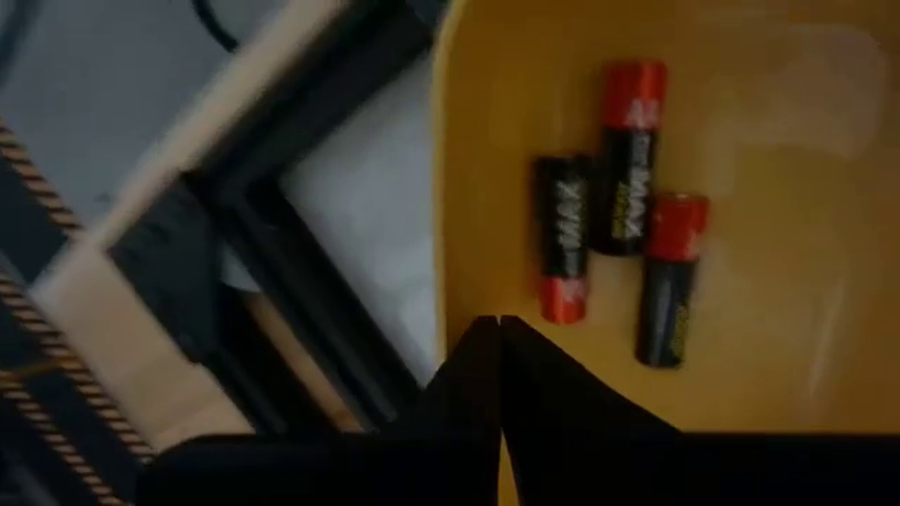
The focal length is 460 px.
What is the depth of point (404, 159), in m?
0.149
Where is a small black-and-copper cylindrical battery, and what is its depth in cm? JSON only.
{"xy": [560, 191], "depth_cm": 12.1}
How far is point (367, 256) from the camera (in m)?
0.166
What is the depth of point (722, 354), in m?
0.132
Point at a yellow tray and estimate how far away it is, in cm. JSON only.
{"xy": [782, 113], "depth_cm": 10.8}
